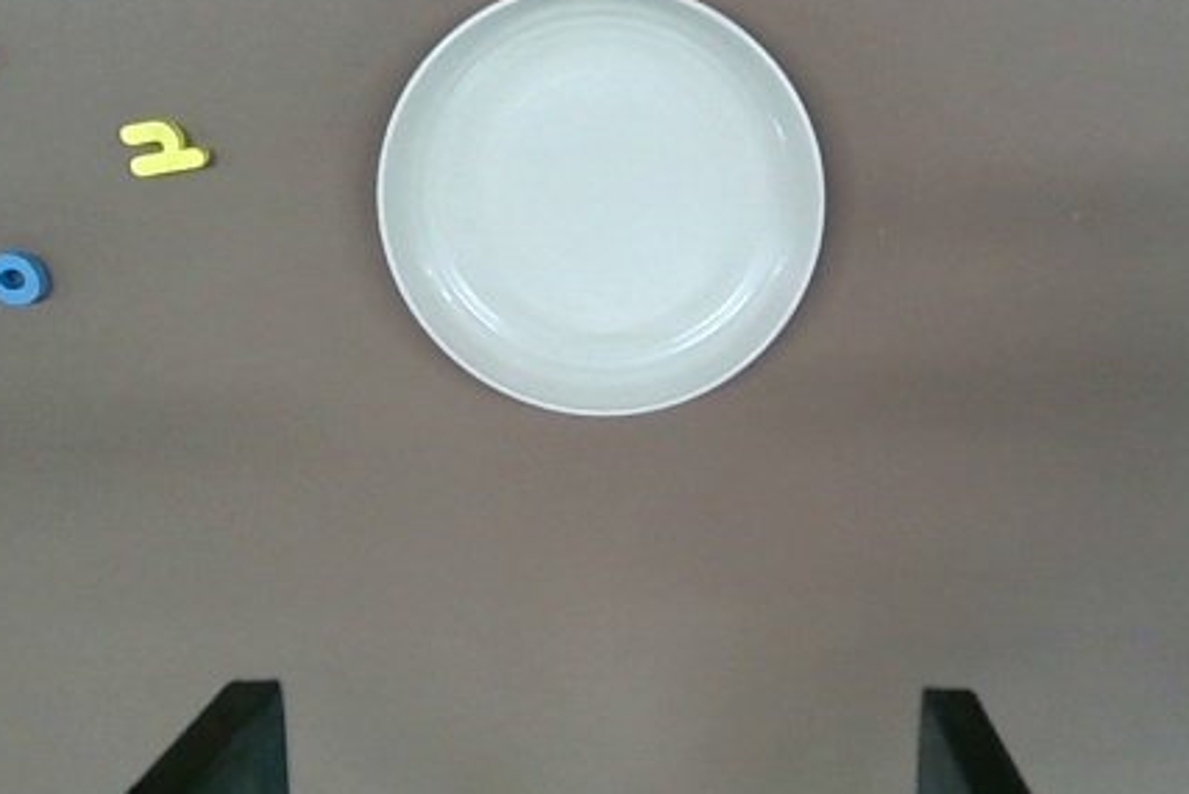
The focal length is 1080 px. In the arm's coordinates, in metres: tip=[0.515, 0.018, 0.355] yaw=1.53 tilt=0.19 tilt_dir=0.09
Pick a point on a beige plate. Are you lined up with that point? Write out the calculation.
Beige plate: pixel (602, 193)
Going straight down, the gripper lands at: (633, 219)
Gap right in the image ≈ -0.015 m
Gap up in the image ≈ 0.012 m
Image right, in the arm's axes = (cos(yaw), sin(yaw)) = (cos(1.53), sin(1.53)) = (0.041, 0.999)
Image up, in the arm's axes = (-sin(yaw), cos(yaw)) = (-0.999, 0.041)
Move = gap right × image right + gap up × image up = -0.015 × (0.041, 0.999) + 0.012 × (-0.999, 0.041) = (-0.013, -0.014) m
Target = tip + move = (0.515, 0.018) + (-0.013, -0.014) = (0.502, 0.004) m
Length of the move = √((-0.013)² + (-0.014)²) = 0.019 m
Lined up (within 0.02 m)? 0.019 < 0.02, so yes
